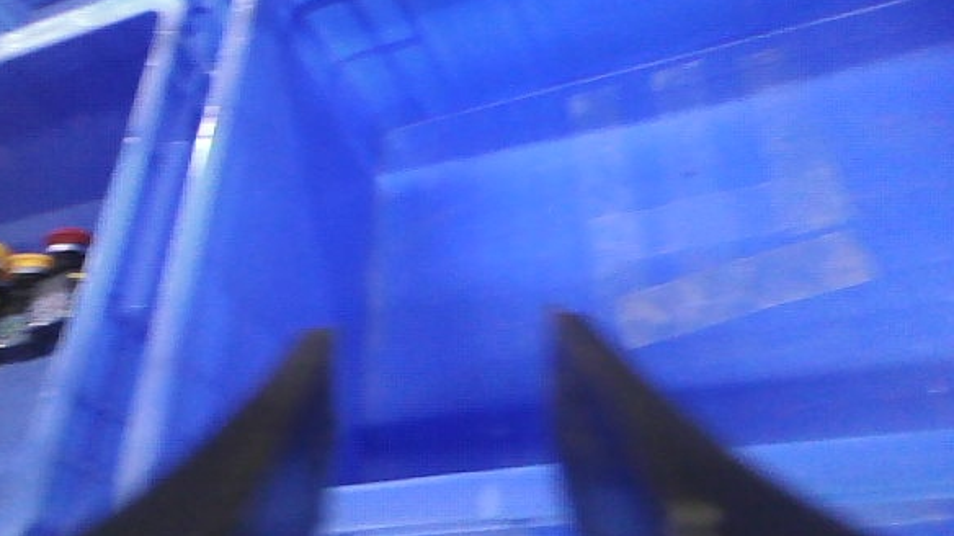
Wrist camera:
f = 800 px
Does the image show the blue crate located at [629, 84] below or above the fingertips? above
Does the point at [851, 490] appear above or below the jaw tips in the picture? below
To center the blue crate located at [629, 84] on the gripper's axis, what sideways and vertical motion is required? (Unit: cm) 12.7 cm to the right / 6.7 cm down
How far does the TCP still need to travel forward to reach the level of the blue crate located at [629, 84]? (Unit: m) 0.412 m
